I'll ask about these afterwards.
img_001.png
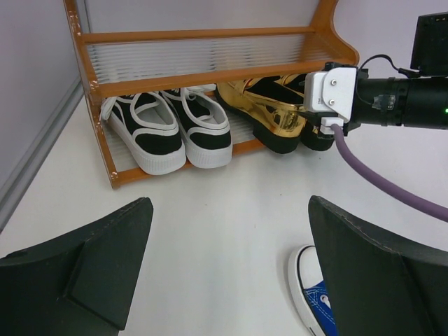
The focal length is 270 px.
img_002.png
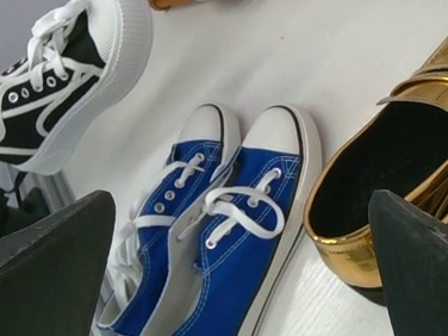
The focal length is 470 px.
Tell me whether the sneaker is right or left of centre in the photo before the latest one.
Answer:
Left
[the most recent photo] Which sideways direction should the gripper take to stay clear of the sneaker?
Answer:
Right
